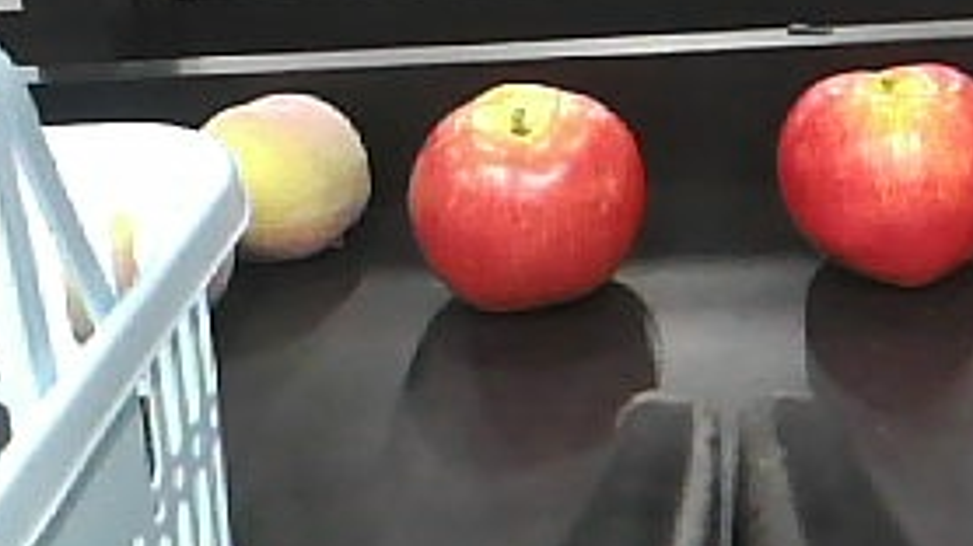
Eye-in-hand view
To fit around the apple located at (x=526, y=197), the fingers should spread 0.097 m.
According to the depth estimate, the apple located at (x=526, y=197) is 0.686 m from the camera.
